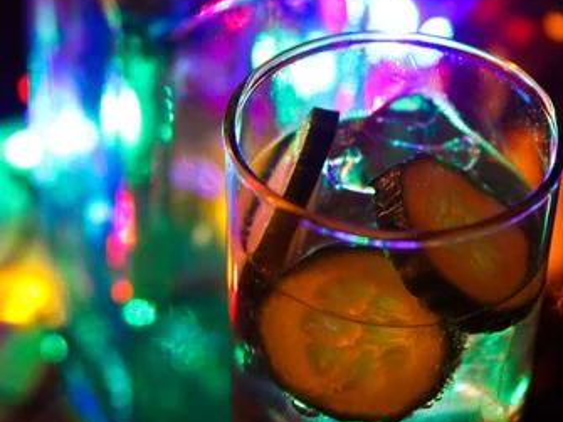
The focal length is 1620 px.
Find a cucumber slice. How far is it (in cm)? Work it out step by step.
Location: (279, 219)
Opposite edges: (239, 332), (323, 110)
Size in the image = √((323 − 239)² + (332 − 110)²) = 237 px
Actual size ≈ 5.3 cm
Depth = focal length × actual size / size in the image = 1620 × 5.3 / 237 = 36.2 cm
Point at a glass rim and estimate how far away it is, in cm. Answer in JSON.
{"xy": [372, 231], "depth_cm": 33.6}
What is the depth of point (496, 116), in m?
0.395
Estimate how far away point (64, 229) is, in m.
0.508
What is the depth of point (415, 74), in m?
0.396
